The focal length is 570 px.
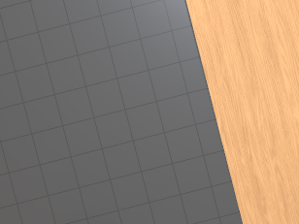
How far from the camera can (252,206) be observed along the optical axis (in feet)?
4.04

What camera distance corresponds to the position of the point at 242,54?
1213mm

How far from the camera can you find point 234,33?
1.21 metres

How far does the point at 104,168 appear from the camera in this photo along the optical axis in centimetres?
54.0

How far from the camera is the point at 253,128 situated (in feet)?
4.01

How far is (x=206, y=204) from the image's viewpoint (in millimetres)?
550

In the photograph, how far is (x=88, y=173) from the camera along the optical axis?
53.9 centimetres

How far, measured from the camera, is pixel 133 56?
1.764ft
